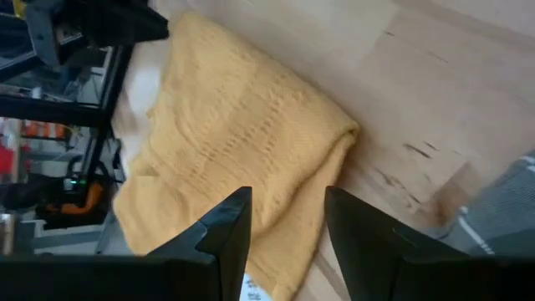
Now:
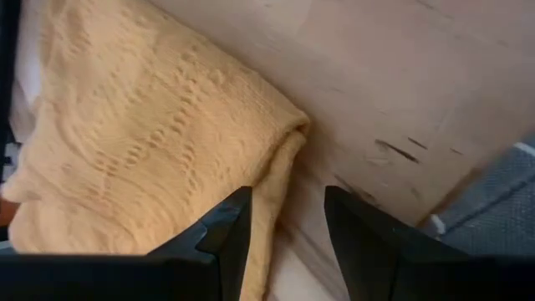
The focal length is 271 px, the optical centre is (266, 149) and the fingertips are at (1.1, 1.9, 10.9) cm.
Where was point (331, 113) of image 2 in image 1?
[374, 123]
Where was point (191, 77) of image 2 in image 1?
[279, 95]
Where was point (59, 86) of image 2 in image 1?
[175, 96]
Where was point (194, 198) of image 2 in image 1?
[269, 180]
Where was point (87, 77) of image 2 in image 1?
[196, 91]
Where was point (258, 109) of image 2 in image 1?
[324, 118]
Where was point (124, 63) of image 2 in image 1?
[229, 83]
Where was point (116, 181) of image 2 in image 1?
[213, 164]
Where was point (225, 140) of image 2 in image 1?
[297, 137]
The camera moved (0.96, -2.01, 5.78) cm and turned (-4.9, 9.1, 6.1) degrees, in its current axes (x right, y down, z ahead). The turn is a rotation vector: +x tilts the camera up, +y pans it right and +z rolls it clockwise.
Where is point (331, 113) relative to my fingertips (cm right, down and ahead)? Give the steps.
Match in image 1: (374, 123)
Lens distortion: small
Corrected for the turn = (374, 123) rotated by (4.9, -9.1, -6.1) degrees = (323, 92)
Parallax in y = 92 - 113 = -21 px
Pixels from centre = 92 - 149 = -57 px
Depth = (focal length × move down - pixels from centre × move ahead) / parallax = (271 × (-2.01) - (-57) × 5.78) / (-21) = (-544.71 - (-329.46)) / (-21) = -215.25 / (-21) = 10.2 cm
Right of the camera = (x - centre x) × depth / focal length = (331 - 266) × 10.2 / 271 = 2.4 cm
Down from the camera = (y - centre y) × depth / focal length = (113 - 149) × 10.2 / 271 = -1.4 cm
Offset = (right, down, depth) - fingertips = (2.4, -1.4, 10.2) - (1.1, 1.9, 10.9) = (1.3, -3.3, -0.7) cm
Between the fingers? no
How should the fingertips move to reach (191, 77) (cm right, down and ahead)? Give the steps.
Match in image 1: (279, 95)
Lens distortion: small
Corrected for the turn = (279, 95) rotated by (4.9, -9.1, -6.1) degrees = (228, 71)
Parallax in x = 228 - 191 = 37 px
Pixels from centre = 228 - 266 = -38 px
Depth = (focal length × move right - pixels from centre × move ahead) / parallax = (271 × 0.96 - (-38) × 5.78) / 37 = (260.16 - (-219.64)) / 37 = 479.8 / 37 = 13.0 cm
Right of the camera = (x - centre x) × depth / focal length = (191 - 266) × 13.0 / 271 = -3.6 cm
Down from the camera = (y - centre y) × depth / focal length = (77 - 149) × 13.0 / 271 = -3.5 cm
Offset = (right, down, depth) - fingertips = (-3.6, -3.5, 13.0) - (1.1, 1.9, 10.9) = (-4.7, -5.4, 2.1) cm
Between the fingers? no
